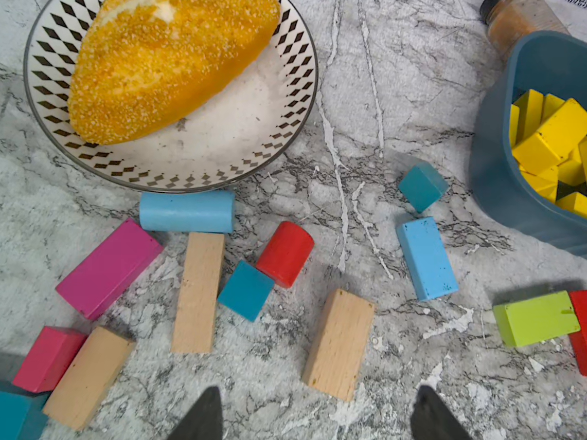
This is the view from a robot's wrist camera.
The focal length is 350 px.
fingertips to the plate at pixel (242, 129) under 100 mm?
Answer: No.
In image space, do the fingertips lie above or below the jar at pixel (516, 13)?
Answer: Below.
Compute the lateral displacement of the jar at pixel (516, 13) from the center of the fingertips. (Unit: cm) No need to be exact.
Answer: 19 cm to the right.
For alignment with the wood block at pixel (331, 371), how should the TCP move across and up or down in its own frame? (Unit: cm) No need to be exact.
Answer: 1 cm to the right, then 9 cm down.
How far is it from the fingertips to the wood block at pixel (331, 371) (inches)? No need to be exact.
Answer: 5 in.
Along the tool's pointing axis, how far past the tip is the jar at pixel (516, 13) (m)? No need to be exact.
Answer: 0.31 m.
